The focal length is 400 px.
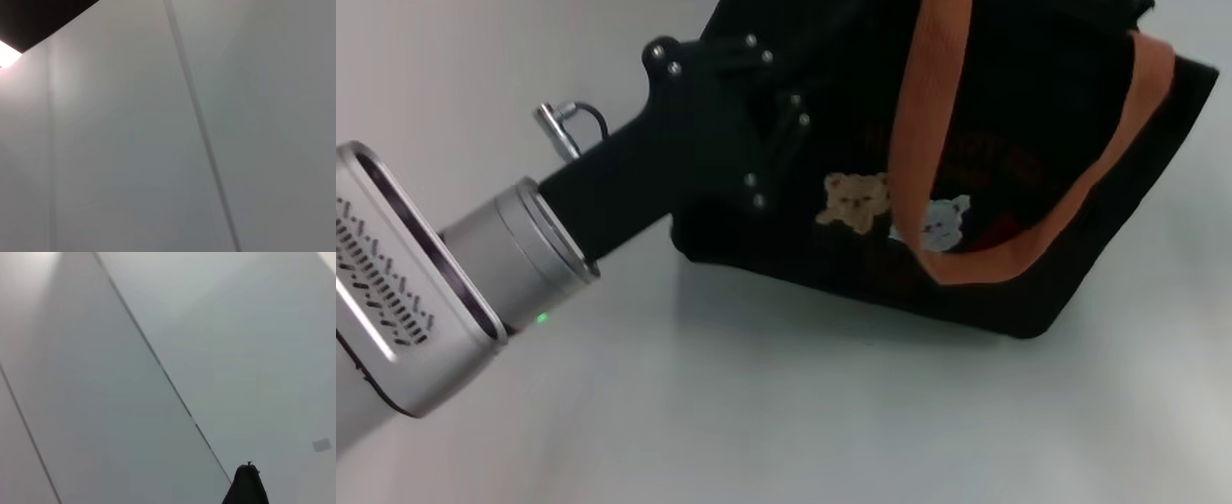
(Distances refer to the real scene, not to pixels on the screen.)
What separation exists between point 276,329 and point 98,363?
0.348 m

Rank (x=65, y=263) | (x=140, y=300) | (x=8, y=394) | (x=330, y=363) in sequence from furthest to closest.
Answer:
(x=140, y=300) > (x=65, y=263) > (x=330, y=363) > (x=8, y=394)

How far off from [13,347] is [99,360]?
5.98 inches

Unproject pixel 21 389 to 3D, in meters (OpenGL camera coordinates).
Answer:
(-0.235, -0.018, -0.645)

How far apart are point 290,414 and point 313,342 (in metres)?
0.140

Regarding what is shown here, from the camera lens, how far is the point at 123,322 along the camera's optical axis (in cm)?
84.4

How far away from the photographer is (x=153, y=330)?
0.892 metres

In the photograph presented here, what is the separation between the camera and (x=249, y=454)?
0.793 metres

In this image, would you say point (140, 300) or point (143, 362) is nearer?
point (143, 362)

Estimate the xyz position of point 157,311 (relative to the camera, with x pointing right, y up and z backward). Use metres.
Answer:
(-0.023, 0.148, -0.893)

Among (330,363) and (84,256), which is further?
(84,256)

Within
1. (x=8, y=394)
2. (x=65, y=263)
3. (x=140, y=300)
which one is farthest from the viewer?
(x=140, y=300)

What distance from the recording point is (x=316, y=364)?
73.5cm

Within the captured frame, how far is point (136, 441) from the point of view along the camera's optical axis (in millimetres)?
709

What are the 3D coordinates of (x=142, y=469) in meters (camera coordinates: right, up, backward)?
(-0.044, -0.159, -0.689)

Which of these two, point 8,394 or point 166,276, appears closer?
point 8,394

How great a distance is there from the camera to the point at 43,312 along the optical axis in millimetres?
739

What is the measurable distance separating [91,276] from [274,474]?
0.551 metres

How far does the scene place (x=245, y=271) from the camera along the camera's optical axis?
0.807 metres

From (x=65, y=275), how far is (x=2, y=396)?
0.300m

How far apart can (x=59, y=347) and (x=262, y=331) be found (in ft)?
1.275

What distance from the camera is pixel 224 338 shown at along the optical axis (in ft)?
2.692

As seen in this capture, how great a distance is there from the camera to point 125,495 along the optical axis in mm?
652
